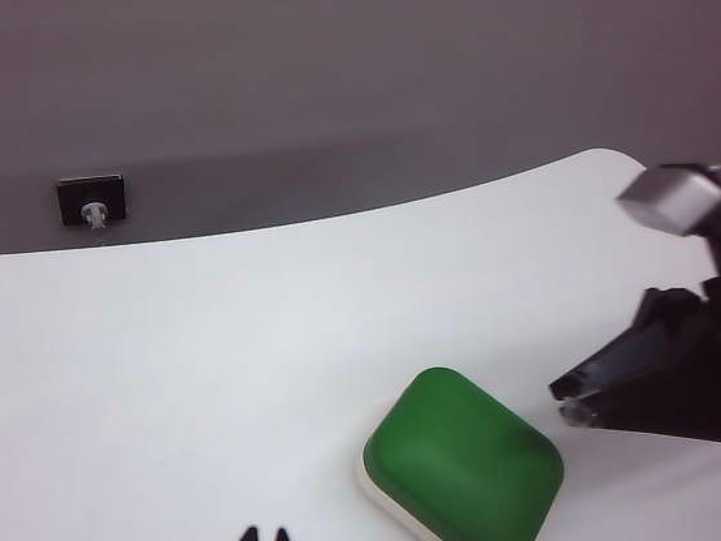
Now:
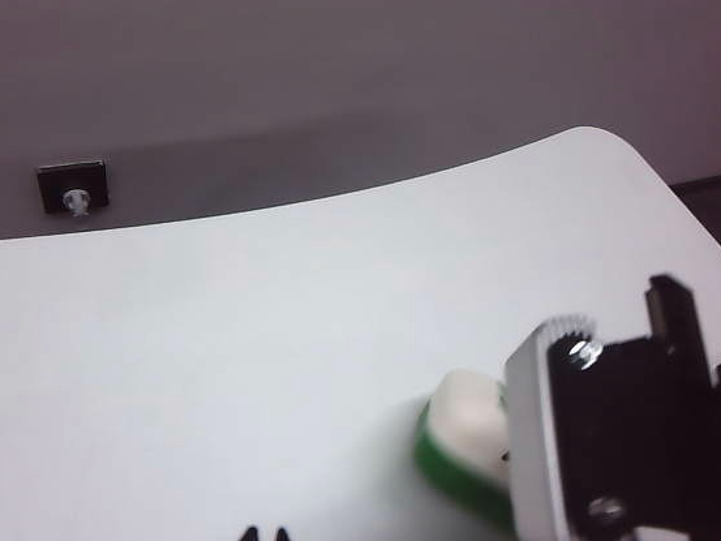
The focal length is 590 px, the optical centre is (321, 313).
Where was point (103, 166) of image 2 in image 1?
[122, 180]
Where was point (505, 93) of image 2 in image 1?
[517, 114]
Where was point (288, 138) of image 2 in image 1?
[302, 156]
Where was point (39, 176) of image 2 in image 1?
[59, 189]
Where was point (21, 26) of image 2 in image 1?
[45, 45]
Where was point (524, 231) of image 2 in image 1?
[534, 251]
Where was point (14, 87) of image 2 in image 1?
[37, 104]
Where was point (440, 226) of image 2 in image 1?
[449, 245]
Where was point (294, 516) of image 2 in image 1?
[300, 530]
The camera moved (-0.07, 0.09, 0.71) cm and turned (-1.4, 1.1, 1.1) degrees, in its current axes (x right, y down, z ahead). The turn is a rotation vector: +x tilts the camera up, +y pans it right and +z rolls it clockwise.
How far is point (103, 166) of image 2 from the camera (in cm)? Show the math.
In image 1: (122, 180)
Lens distortion: small
Corrected for the turn = (122, 180) rotated by (1.4, -1.1, -1.1) degrees = (105, 168)
Disparity in x = 105 - 103 = 2 px, too small to triangulate
Depth by eye ~ 81.1 cm
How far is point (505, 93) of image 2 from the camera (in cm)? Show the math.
In image 1: (517, 114)
Lens distortion: small
Corrected for the turn = (517, 114) rotated by (1.4, -1.1, -1.1) degrees = (502, 95)
Disparity in x = 502 - 505 = -3 px, too small to triangulate
Depth by eye ~ 96.3 cm
